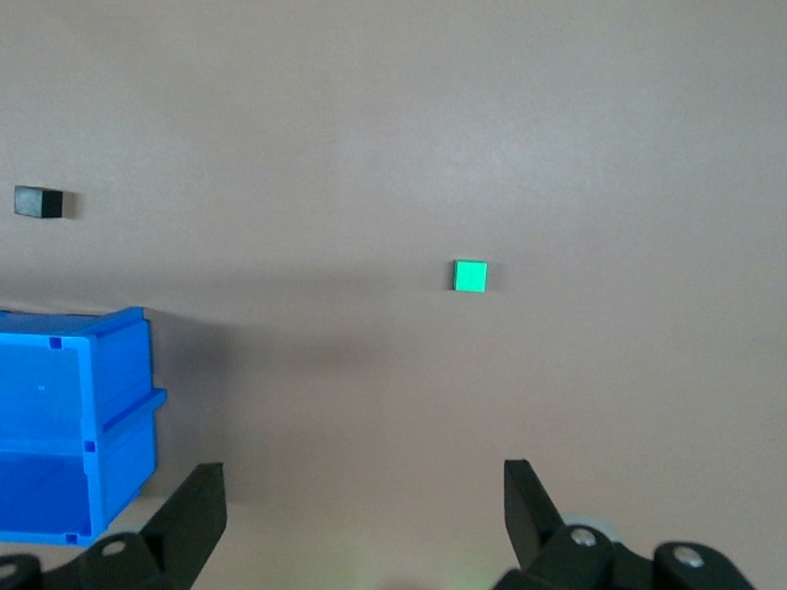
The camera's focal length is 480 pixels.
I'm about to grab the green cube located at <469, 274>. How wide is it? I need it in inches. About 1.5 inches, judging by the image.
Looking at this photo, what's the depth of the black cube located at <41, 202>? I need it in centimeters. The depth is 59.1 centimeters.
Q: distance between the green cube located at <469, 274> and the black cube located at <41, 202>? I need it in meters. Estimated: 0.542 meters.
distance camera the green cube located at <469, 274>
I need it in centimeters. Approximately 58.2 centimeters.
